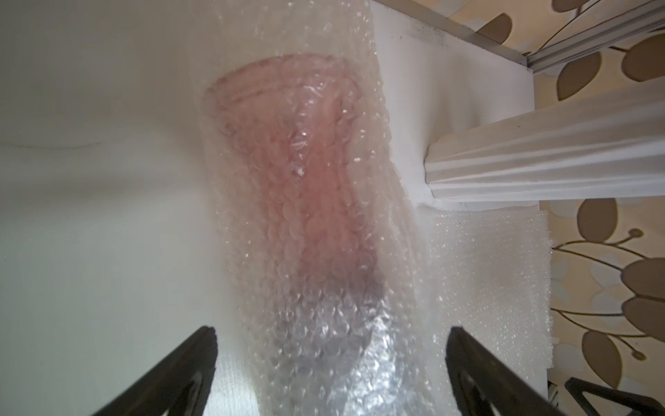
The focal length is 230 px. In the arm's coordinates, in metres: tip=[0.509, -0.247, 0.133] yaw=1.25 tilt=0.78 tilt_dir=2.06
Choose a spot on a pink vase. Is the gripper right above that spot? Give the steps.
Pink vase: pixel (298, 162)
Going straight down, the gripper lands at: (305, 319)
Gap right in the image: about -0.008 m
Gap up in the image: about 0.070 m
Image right, in the arm's axes = (cos(yaw), sin(yaw)) = (cos(1.25), sin(1.25)) = (0.315, 0.949)
Image up, in the arm's axes = (-sin(yaw), cos(yaw)) = (-0.949, 0.315)
Move = gap right * image right + gap up * image up = -0.008 * (0.315, 0.949) + 0.070 * (-0.949, 0.315) = (-0.069, 0.014) m
Goal = tip + move = (0.509, -0.247) + (-0.069, 0.014) = (0.440, -0.233) m
Distance to move = sqrt((-0.069)^2 + 0.014^2) = 0.070 m
Lined up (within 0.02 m)? 0.070 >= 0.02, so no
